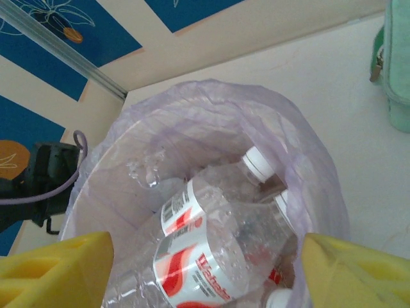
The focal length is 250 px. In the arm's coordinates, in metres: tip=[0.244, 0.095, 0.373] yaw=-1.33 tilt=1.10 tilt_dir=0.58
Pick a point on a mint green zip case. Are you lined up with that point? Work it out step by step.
Mint green zip case: pixel (394, 71)
Where the gripper would land if it went straight down: (344, 287)
Error right in the image ≈ 0.141 m
Error up in the image ≈ 0.265 m
Image right, in the arm's axes = (cos(yaw), sin(yaw)) = (cos(-1.33), sin(-1.33)) = (0.238, -0.971)
Image up, in the arm's axes = (-sin(yaw), cos(yaw)) = (0.971, 0.238)
Move = error right · image right + error up · image up = 0.141 · (0.238, -0.971) + 0.265 · (0.971, 0.238) = (0.291, -0.074) m
Target = tip + move = (0.244, 0.095) + (0.291, -0.074) = (0.535, 0.021) m
Length of the move = √(0.291² + (-0.074)²) = 0.300 m
Lined up (within 0.02 m)? 0.300 ≥ 0.02, so no
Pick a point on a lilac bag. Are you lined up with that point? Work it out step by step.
Lilac bag: pixel (211, 96)
Where the gripper would land if it went straight down: (344, 287)
Error right in the image ≈ -0.034 m
Error up in the image ≈ 0.137 m
Image right, in the arm's axes = (cos(yaw), sin(yaw)) = (cos(-1.33), sin(-1.33)) = (0.238, -0.971)
Image up, in the arm's axes = (-sin(yaw), cos(yaw)) = (0.971, 0.238)
Move = error right · image right + error up · image up = -0.034 · (0.238, -0.971) + 0.137 · (0.971, 0.238) = (0.125, 0.066) m
Target = tip + move = (0.244, 0.095) + (0.125, 0.066) = (0.369, 0.161) m
Length of the move = √(0.125² + 0.066²) = 0.141 m
Lined up (within 0.02 m)? 0.141 ≥ 0.02, so no
